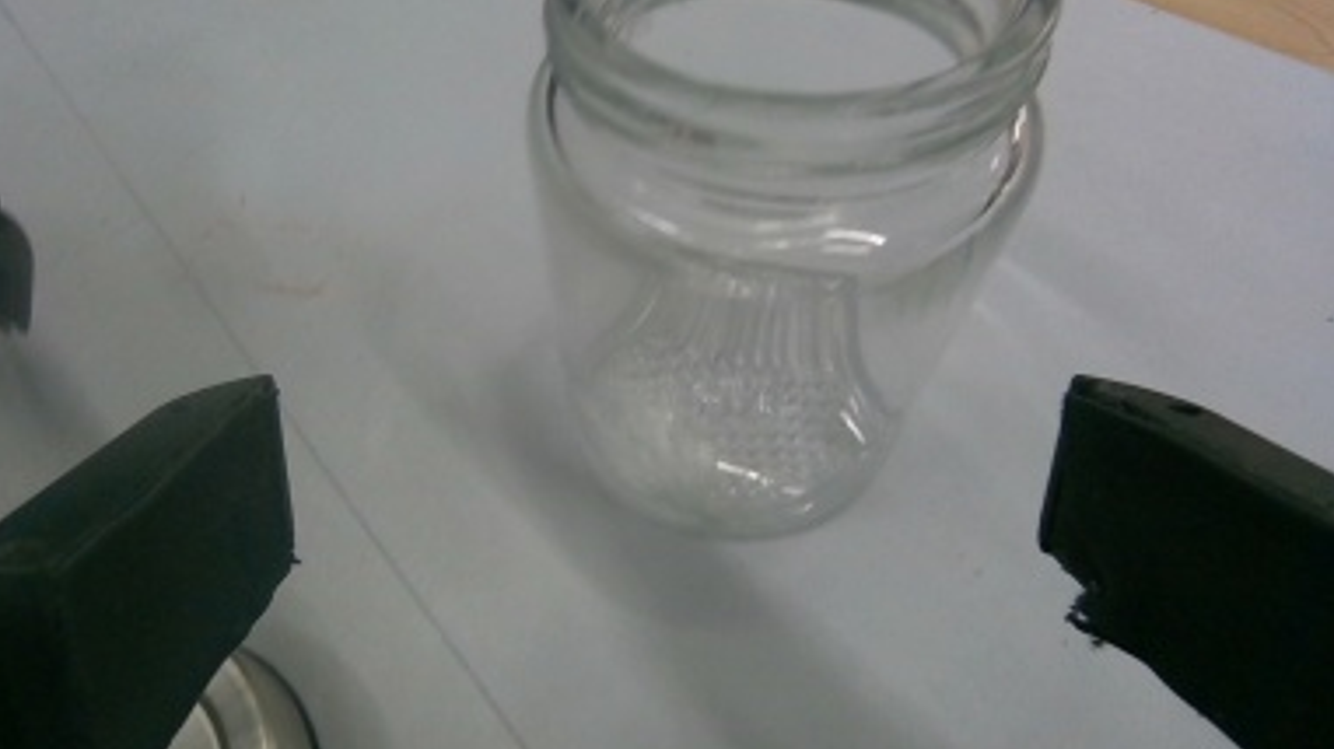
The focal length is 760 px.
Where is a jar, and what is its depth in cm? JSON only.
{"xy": [793, 236], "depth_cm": 20.4}
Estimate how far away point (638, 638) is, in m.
0.146
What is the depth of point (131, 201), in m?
0.228
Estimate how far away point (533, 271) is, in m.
0.203
